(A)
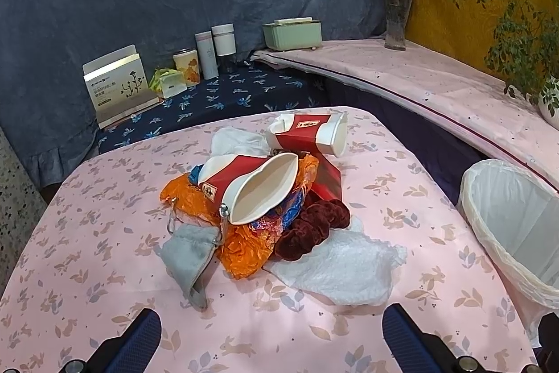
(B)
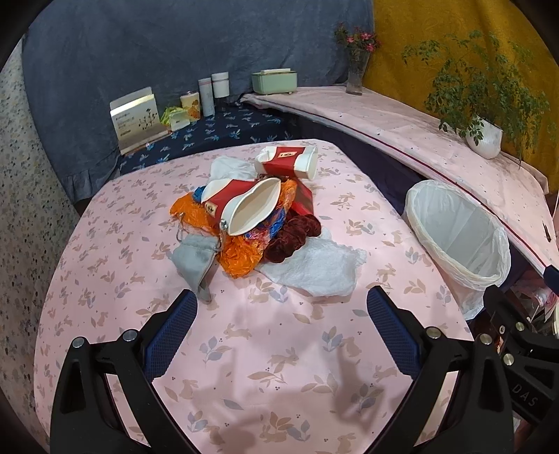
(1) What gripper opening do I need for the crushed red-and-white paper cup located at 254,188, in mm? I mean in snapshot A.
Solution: 87
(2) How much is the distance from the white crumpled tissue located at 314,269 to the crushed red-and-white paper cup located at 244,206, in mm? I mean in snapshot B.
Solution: 105
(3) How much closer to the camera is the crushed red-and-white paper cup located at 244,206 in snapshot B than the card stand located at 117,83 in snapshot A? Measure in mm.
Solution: 508
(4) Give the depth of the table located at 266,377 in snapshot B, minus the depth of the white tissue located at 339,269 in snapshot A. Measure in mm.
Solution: -60
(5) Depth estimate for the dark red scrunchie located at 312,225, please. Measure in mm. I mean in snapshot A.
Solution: 234
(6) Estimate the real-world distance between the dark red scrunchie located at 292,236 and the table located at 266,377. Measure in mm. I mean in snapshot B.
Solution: 153
